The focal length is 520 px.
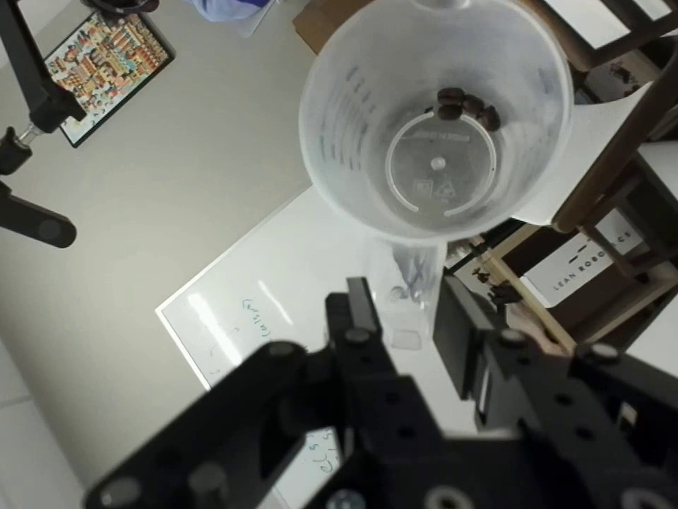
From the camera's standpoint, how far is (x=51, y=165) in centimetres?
272.5

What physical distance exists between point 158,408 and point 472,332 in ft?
8.743

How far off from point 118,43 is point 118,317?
4.913 feet

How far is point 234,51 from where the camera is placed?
2613 millimetres

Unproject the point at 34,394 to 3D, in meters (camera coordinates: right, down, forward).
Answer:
(-1.592, 0.734, 2.608)

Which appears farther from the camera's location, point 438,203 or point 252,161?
point 252,161

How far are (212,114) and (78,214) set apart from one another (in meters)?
0.898

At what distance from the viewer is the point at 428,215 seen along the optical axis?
7.42 inches

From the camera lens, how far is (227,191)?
2561 mm

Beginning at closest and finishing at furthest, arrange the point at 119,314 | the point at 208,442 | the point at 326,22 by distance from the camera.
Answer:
1. the point at 208,442
2. the point at 326,22
3. the point at 119,314

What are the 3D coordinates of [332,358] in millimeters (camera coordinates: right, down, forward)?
(-2, 25, 126)

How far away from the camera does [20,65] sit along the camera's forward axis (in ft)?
1.610

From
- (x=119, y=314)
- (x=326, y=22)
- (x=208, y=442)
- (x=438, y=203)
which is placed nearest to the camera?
(x=208, y=442)

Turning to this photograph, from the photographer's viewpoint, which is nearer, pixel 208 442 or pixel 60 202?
pixel 208 442

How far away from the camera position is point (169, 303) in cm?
255.5

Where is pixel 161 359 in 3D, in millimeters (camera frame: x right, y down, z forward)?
(-889, 525, 2538)

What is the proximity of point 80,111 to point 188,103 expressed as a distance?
2307 mm

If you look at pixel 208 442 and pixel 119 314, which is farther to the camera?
pixel 119 314

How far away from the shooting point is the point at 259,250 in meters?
2.489

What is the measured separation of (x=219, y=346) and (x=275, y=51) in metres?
1.484

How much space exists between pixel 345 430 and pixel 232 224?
2.488m

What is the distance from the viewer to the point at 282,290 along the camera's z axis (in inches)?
96.84

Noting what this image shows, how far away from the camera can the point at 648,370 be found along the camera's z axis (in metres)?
0.121
